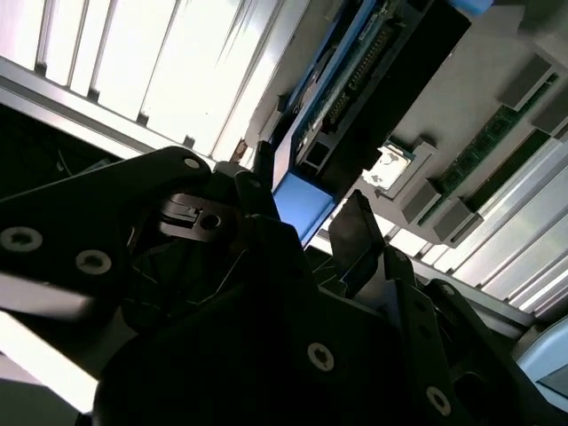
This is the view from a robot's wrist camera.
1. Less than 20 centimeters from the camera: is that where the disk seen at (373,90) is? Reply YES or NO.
YES
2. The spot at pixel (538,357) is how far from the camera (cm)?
36.2 centimeters
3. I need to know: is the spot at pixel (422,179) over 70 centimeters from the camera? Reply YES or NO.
NO
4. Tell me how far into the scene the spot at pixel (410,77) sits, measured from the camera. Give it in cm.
11.0 centimeters
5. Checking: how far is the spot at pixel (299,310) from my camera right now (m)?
0.072 meters
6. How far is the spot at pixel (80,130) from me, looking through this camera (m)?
0.282 meters
